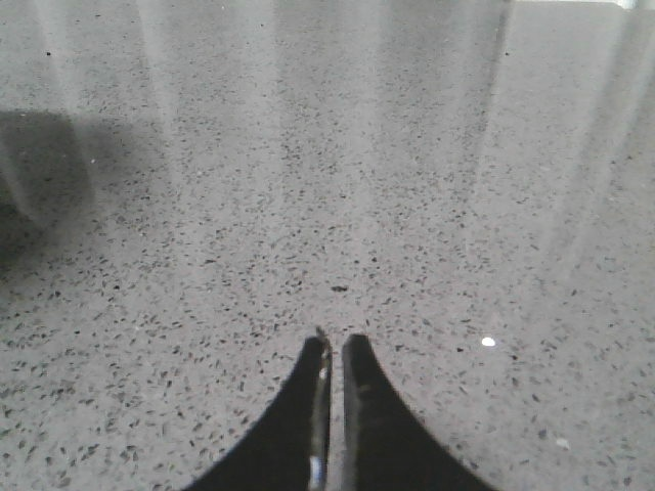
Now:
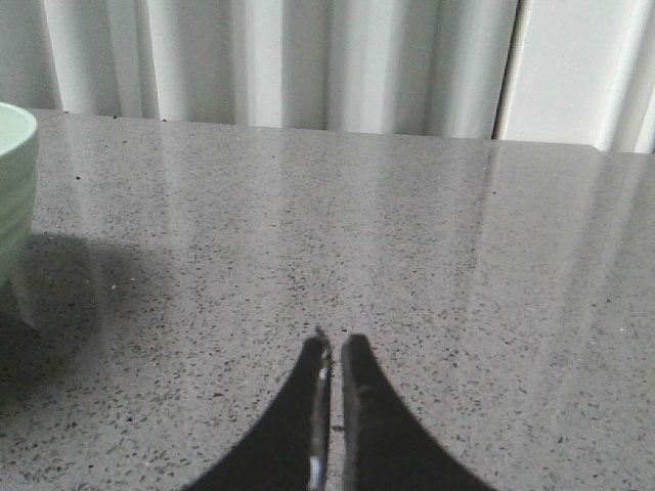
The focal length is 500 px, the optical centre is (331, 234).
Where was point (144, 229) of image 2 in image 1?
[123, 103]
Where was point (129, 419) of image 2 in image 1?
[116, 287]
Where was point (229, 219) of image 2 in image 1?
[215, 90]
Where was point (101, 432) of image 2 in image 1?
[87, 299]
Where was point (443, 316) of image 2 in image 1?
[450, 179]
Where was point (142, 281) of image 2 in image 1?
[124, 155]
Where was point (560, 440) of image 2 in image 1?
[573, 293]
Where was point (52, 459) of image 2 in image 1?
[36, 327]
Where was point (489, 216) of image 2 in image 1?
[501, 78]
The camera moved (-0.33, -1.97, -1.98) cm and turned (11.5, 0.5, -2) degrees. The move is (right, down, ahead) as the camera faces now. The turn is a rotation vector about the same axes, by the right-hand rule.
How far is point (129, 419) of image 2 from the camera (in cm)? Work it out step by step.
Match in image 1: (116, 287)
Lens distortion: small
Corrected for the turn = (116, 287) rotated by (-11.5, -0.5, 2) degrees = (98, 384)
Disparity in y = 384 − 419 = -35 px
Pixels from centre = 384 − 234 = 150 px
Depth = (focal length × move down − pixels from centre × move ahead) / disparity = (500 × (-1.97) − 150 × (-1.98)) / (-35) = (-985 − (-297)) / (-35) = -688 / (-35) = 19.7 cm
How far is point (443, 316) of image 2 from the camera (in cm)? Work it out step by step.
Match in image 1: (450, 179)
Lens distortion: small
Corrected for the turn = (450, 179) rotated by (-11.5, -0.5, 2) degrees = (445, 284)
Disparity in y = 284 − 316 = -32 px
Pixels from centre = 284 − 234 = 50 px
Depth = (focal length × move down − pixels from centre × move ahead) / disparity = (500 × (-1.97) − 50 × (-1.98)) / (-32) = (-985 − (-99)) / (-32) = -886 / (-32) = 27.7 cm
